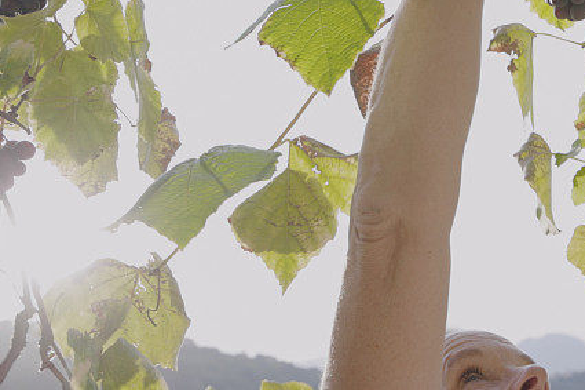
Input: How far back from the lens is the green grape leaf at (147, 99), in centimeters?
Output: It's roughly 86.1 cm from the lens.
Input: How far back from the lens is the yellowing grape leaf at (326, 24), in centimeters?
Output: It's roughly 70.8 cm from the lens.
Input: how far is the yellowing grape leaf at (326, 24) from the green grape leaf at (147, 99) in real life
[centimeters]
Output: Roughly 21.6 cm in a straight line.
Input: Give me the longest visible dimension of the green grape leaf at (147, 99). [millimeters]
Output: 137 mm.
